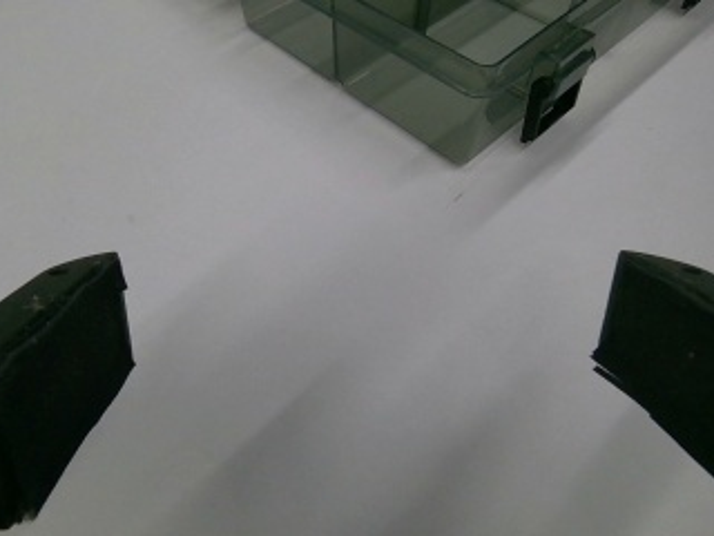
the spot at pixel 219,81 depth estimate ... 19.9 cm
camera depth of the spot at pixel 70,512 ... 11.3 cm
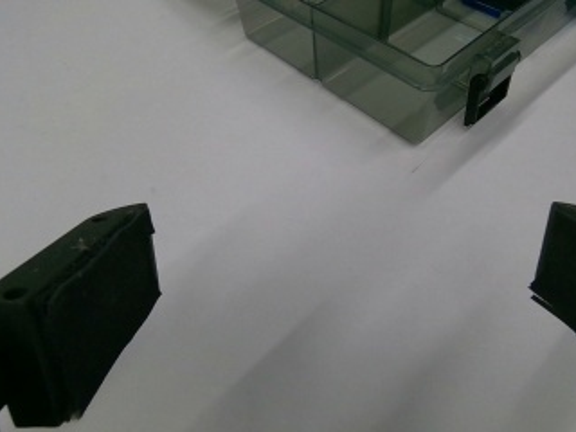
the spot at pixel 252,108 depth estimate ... 19.4 cm
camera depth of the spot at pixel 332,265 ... 14.3 cm
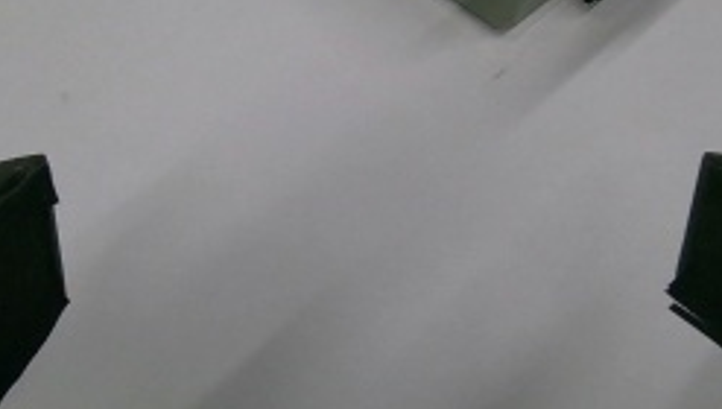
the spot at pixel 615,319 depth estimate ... 13.3 cm
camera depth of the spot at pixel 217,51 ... 16.6 cm
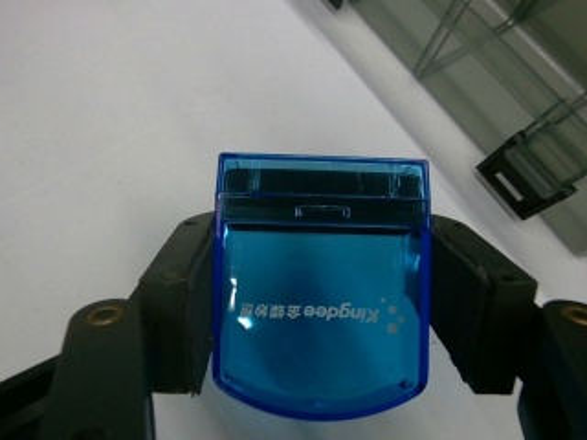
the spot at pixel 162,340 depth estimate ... 6.9 cm
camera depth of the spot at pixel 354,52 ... 17.5 cm
